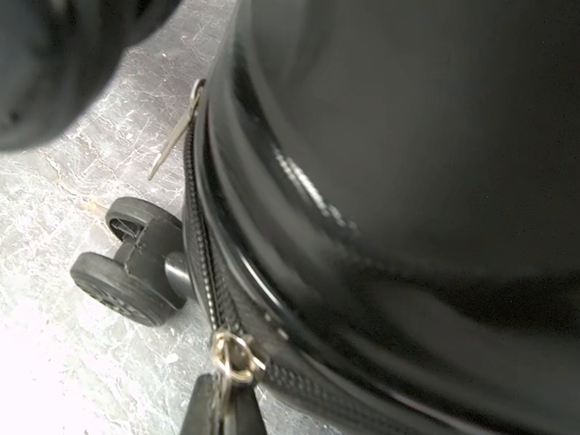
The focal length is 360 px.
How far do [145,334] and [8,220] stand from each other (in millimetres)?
115

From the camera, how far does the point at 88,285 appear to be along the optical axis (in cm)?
16.9

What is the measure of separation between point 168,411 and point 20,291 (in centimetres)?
10.7

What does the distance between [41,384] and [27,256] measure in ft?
0.233

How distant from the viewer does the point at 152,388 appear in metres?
0.175

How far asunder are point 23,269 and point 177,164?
11.4 centimetres

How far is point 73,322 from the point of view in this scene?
0.180 metres

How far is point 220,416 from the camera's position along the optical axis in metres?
0.078

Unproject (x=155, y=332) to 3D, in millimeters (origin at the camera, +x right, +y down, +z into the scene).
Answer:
(-74, 59, 187)

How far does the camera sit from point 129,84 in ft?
0.875

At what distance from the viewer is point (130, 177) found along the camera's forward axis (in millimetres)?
227

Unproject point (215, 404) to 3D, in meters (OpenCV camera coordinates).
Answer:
(-0.017, 0.039, 0.080)

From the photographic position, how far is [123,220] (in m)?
0.191

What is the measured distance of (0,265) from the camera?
184mm

